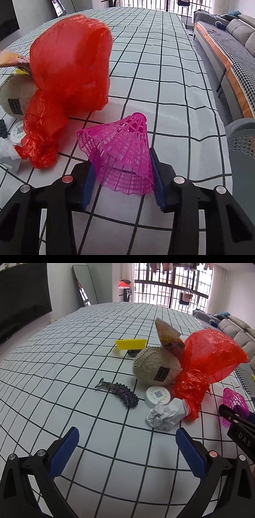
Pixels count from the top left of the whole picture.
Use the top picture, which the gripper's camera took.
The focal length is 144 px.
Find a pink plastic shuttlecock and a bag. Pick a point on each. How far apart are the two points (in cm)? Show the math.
Pink plastic shuttlecock: pixel (122, 154), depth ≈ 10.4 cm
Bag: pixel (73, 70), depth ≈ 9.0 cm
Offset across the image ≈ 6.8 cm
Depth offset = 10.4 − 9.0 = 1.4 cm
Straight-line distance = √(offset across the image² + depth offset²) = √(6.8² + 1.4²) = 6.9 cm
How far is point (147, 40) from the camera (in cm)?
31.2
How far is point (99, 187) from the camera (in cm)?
11.6
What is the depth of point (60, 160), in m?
0.133
